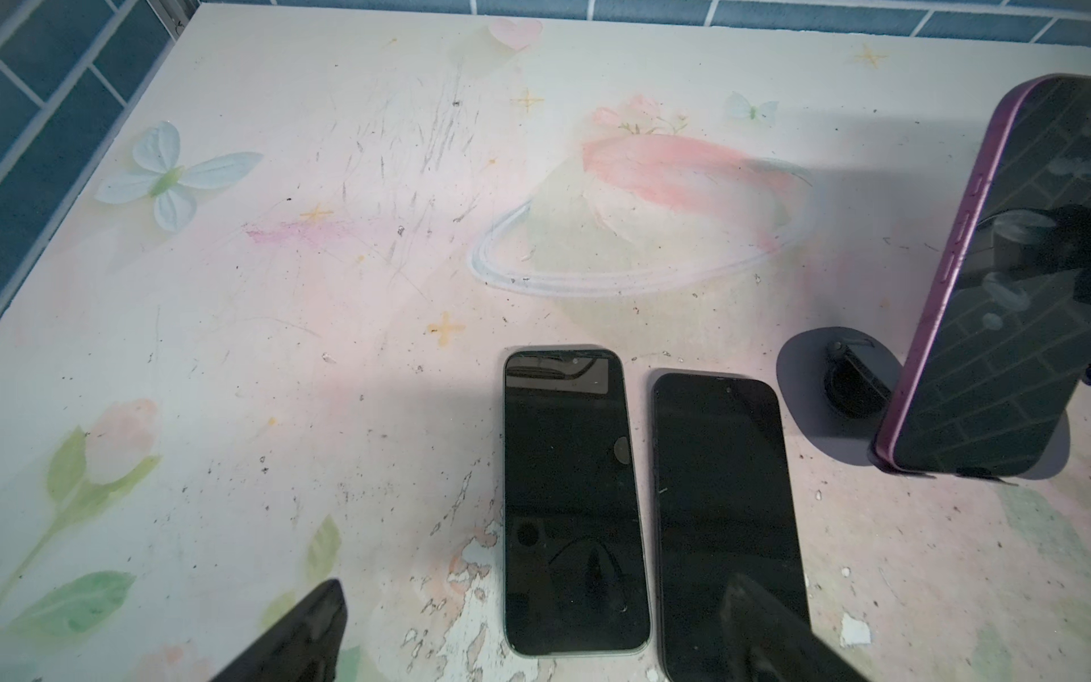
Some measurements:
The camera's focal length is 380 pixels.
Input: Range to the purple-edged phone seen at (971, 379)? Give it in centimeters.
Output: Roughly 16.2 cm.
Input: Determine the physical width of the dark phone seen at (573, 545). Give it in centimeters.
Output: Best guess: 7.2 cm.
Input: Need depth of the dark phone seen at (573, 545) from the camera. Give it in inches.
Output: About 7.8 in.
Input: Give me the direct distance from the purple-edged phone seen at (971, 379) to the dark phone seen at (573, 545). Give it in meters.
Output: That's roughly 0.187 m.
